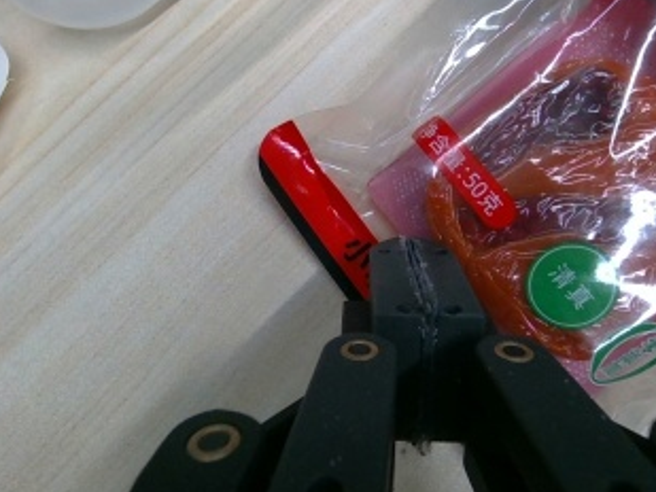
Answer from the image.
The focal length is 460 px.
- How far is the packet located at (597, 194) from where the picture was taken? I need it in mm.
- approx. 80 millimeters
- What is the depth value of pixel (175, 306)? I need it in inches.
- approx. 4.4 inches
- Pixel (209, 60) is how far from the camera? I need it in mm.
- approx. 128 millimeters
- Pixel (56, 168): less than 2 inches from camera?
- no
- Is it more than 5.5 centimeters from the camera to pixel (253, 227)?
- yes
